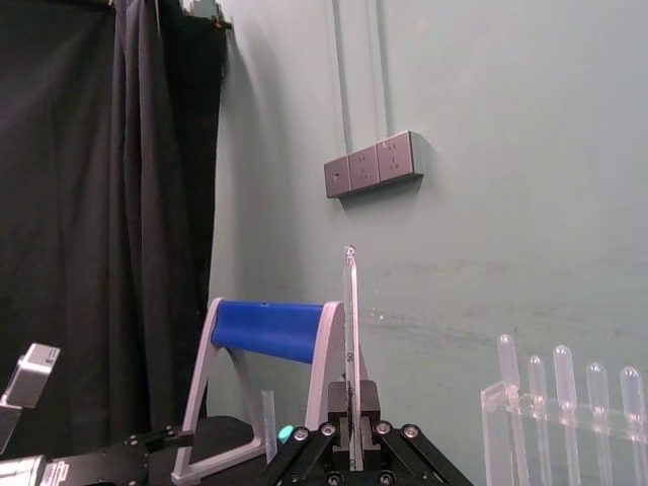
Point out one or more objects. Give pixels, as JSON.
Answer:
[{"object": "thermometer", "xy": [351, 324]}]

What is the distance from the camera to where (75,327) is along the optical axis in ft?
3.66

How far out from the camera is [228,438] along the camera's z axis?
2.490 ft

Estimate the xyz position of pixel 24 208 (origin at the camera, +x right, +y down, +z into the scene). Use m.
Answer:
(-0.839, -0.115, 1.093)

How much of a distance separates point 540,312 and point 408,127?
0.44 metres

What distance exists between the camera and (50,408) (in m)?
1.08

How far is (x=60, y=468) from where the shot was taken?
0.40 meters

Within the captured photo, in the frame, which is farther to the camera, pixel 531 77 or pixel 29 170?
pixel 29 170

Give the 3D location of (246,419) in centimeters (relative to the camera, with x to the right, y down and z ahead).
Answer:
(-26.7, 55.9, 130.3)

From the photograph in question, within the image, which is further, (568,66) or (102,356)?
(102,356)

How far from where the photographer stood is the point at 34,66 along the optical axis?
3.709 feet

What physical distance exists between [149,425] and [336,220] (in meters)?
0.73

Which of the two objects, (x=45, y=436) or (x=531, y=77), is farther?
(x=45, y=436)

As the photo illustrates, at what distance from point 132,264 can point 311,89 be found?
66.9 cm

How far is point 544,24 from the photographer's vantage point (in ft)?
2.05

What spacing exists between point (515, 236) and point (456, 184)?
150 millimetres

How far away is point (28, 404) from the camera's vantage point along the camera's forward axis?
0.35 m

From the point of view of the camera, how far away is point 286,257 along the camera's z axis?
1179 millimetres
